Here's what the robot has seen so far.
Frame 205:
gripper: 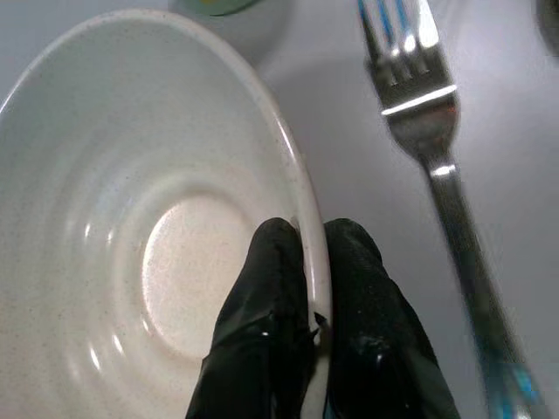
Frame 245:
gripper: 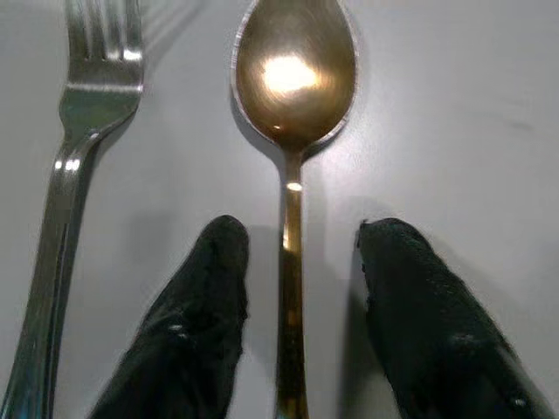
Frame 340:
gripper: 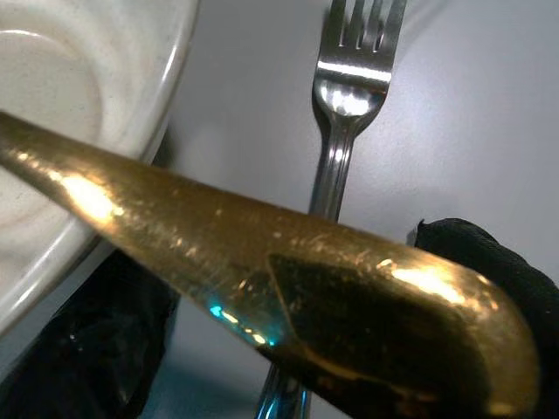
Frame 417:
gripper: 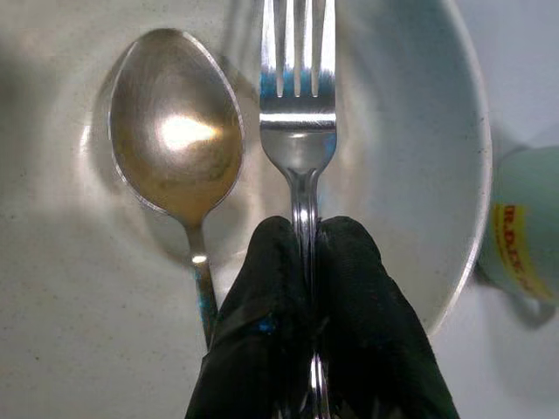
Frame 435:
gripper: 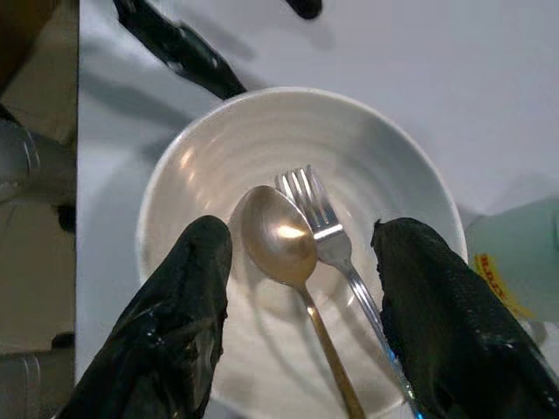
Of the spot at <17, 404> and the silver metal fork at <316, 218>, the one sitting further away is the spot at <17, 404>.
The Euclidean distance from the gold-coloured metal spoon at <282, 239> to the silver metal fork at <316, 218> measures 2.7 centimeters.
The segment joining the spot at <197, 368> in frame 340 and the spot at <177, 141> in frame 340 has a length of 6.5 centimeters.
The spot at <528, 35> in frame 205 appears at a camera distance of 12.3 centimeters.
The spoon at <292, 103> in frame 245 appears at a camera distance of 10.9 centimeters.
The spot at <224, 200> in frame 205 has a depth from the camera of 13.6 centimeters.
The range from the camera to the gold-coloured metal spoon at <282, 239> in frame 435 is 18.5 centimeters.
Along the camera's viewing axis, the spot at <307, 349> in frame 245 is 9.7 centimeters out.
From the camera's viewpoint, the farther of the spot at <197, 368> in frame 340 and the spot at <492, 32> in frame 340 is the spot at <492, 32> in frame 340.
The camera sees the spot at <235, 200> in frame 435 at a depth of 20.7 centimeters.
